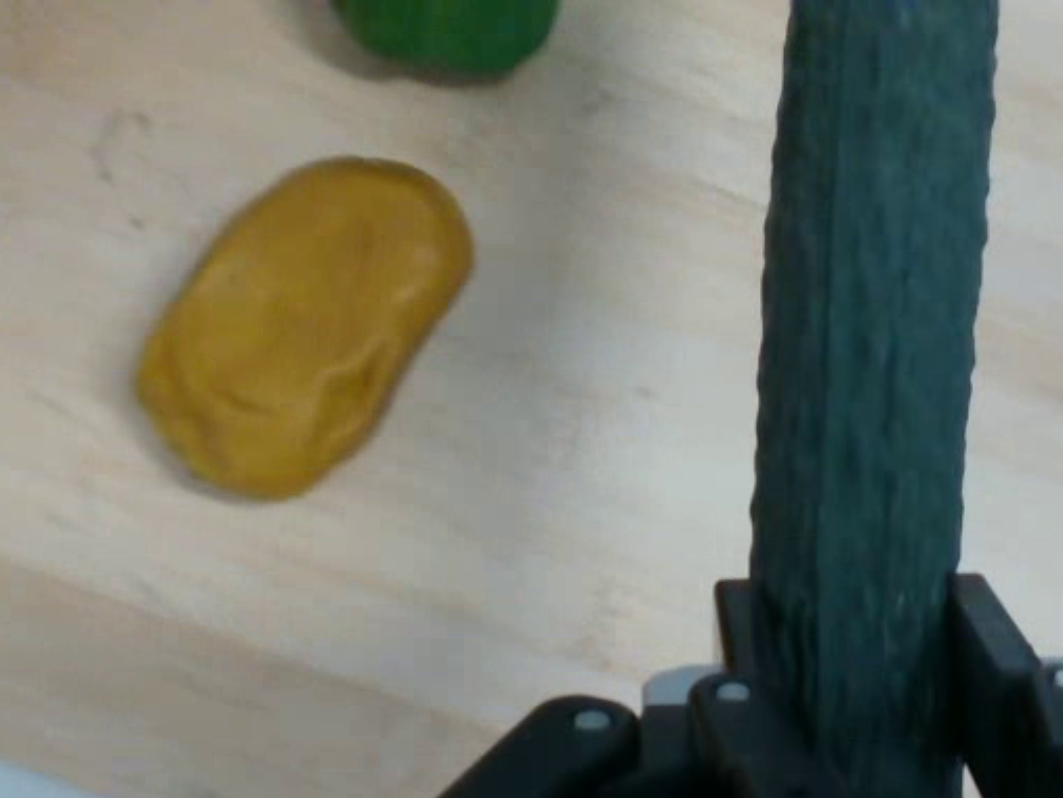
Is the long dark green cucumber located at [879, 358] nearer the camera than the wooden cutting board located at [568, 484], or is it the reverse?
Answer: the long dark green cucumber
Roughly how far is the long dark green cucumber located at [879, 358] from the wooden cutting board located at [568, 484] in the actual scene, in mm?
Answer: ~176 millimetres
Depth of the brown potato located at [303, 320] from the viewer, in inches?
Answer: ~11.7 inches
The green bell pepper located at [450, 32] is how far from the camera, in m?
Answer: ~0.338 metres
